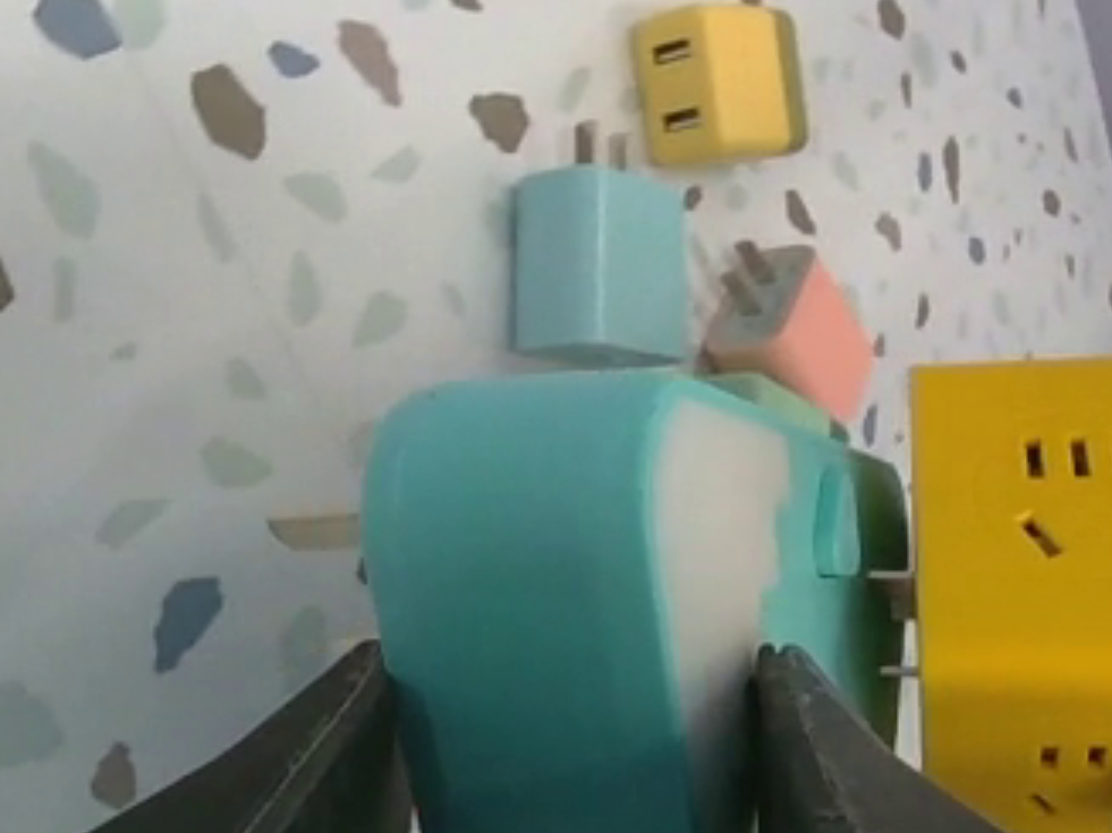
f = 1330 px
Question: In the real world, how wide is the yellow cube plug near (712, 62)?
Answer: Approximately 4.5 cm.

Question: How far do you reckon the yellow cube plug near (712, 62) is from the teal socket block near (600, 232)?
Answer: Approximately 7.2 cm.

